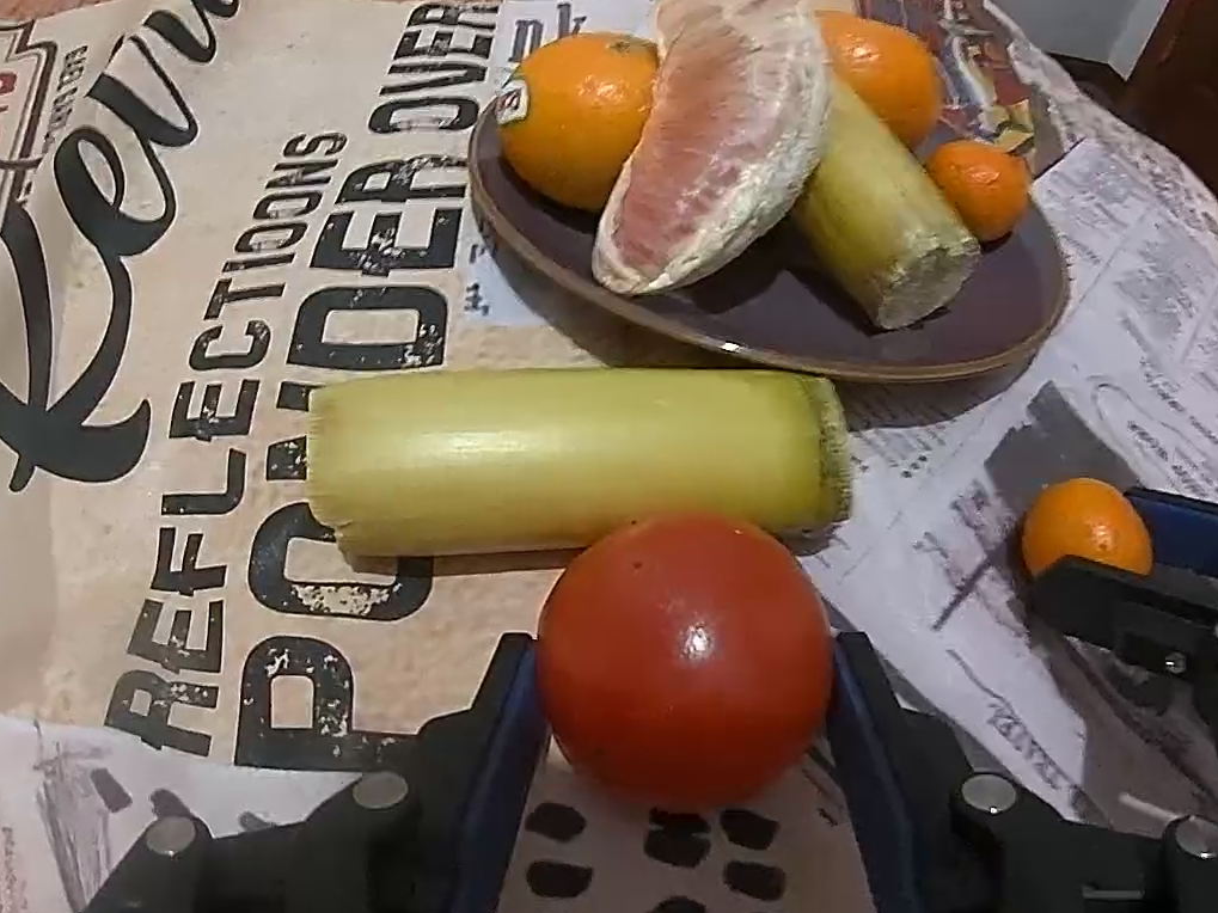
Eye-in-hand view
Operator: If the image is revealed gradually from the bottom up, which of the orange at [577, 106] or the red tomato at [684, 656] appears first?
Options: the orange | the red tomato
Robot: the red tomato
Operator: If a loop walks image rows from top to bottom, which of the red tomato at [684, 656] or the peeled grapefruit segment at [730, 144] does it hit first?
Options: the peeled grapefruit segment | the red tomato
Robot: the peeled grapefruit segment
